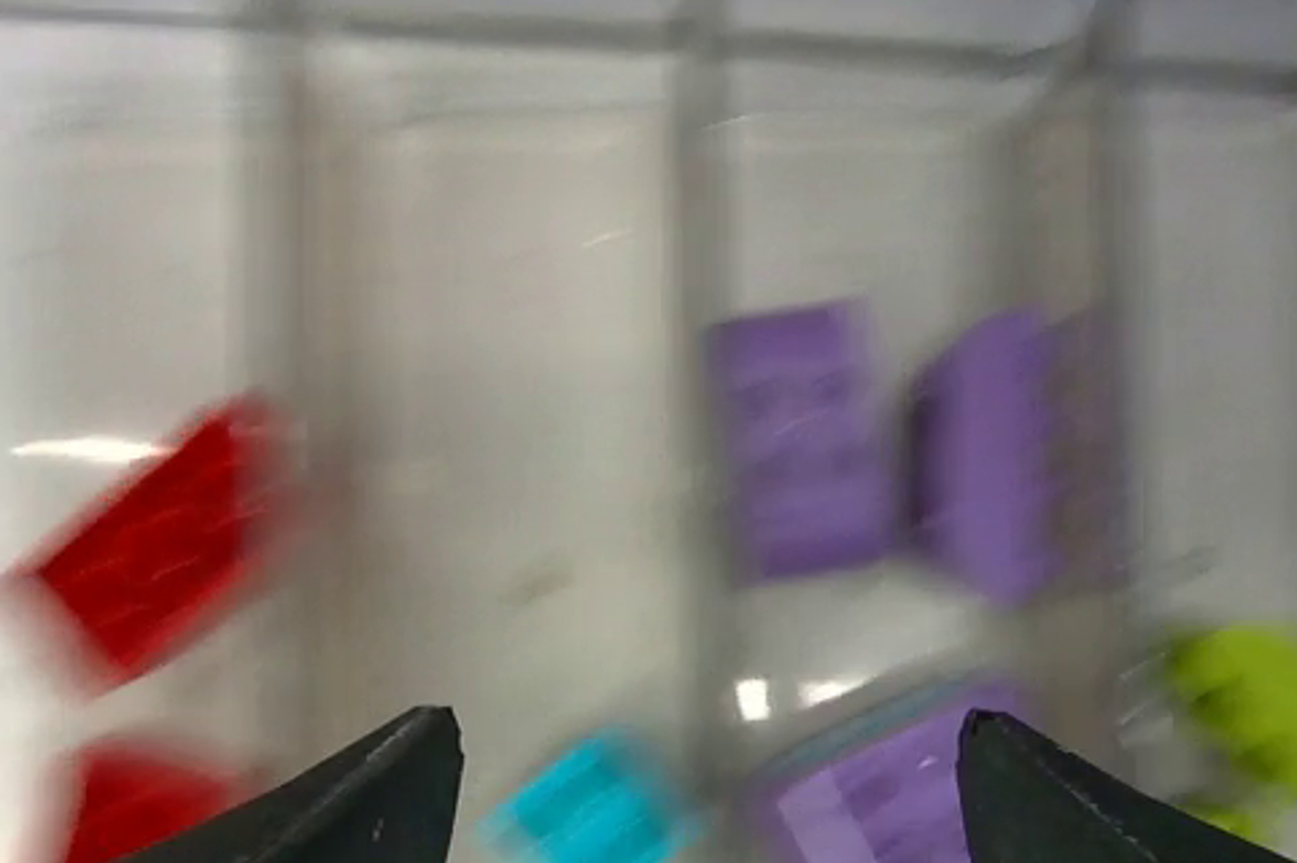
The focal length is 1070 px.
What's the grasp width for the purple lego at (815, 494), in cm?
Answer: Just about 3.2 cm.
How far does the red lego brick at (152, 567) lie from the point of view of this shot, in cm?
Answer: Approximately 22.9 cm.
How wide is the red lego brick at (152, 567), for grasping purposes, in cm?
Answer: Something like 3.5 cm.
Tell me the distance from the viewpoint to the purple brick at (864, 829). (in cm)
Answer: That's 21.5 cm.
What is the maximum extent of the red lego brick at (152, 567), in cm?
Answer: Roughly 5.9 cm at its longest.
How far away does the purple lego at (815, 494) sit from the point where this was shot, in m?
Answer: Roughly 0.237 m.
